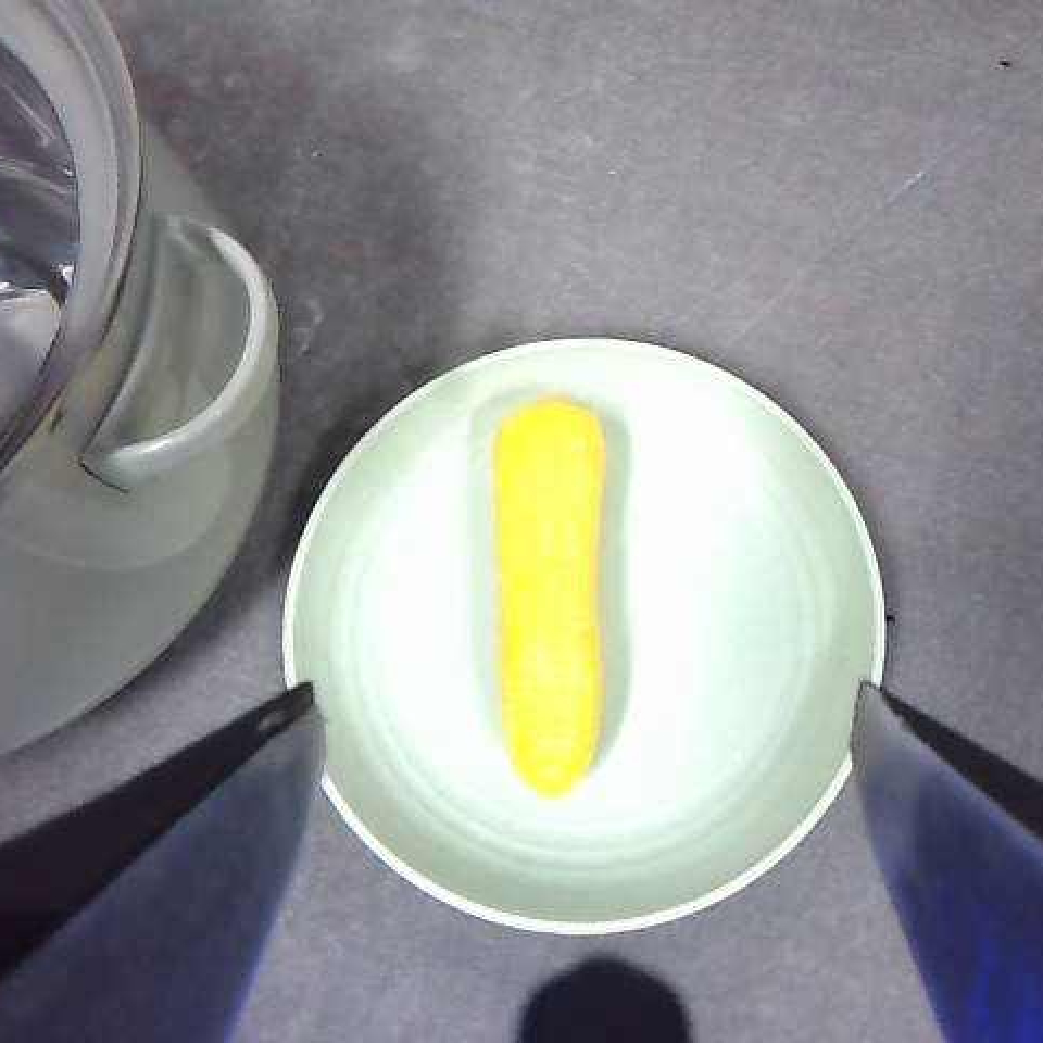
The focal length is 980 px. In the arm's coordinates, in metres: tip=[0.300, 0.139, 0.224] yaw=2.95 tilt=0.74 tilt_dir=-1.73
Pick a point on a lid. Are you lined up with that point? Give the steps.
Lid: pixel (9, 172)
Spot straight below the gripper: (594, 818)
Error right in the image ~ -0.208 m
Error up in the image ~ 0.210 m
Image right, in the arm's axes = (cos(yaw), sin(yaw)) = (cos(2.95), sin(2.95)) = (-0.982, 0.190)
Image up, in the arm's axes = (-sin(yaw), cos(yaw)) = (-0.190, -0.982)
Move = error right * image right + error up * image up = -0.208 * (-0.982, 0.190) + 0.210 * (-0.190, -0.982) = (0.164, -0.246) m
Target = tip + move = (0.300, 0.139) + (0.164, -0.246) = (0.464, -0.107) m
Distance to move = sqrt(0.164**2 + (-0.246)**2) = 0.296 m
Lined up (within 0.02 m)? 0.296 >= 0.02, so no
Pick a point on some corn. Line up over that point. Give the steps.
Corn: pixel (550, 444)
Spot straight below the gripper: (594, 818)
Error right in the image ~ -0.016 m
Error up in the image ~ 0.117 m
Image right, in the arm's axes = (cos(yaw), sin(yaw)) = (cos(2.95), sin(2.95)) = (-0.982, 0.190)
Image up, in the arm's axes = (-sin(yaw), cos(yaw)) = (-0.190, -0.982)
Move = error right * image right + error up * image up = -0.016 * (-0.982, 0.190) + 0.117 * (-0.190, -0.982) = (-0.007, -0.118) m
Target = tip + move = (0.300, 0.139) + (-0.007, -0.118) = (0.293, 0.021) m
Distance to move = sqrt((-0.007)**2 + (-0.118)**2) = 0.118 m
Lined up before moving (within 0.02 m)? 0.118 >= 0.02, so no
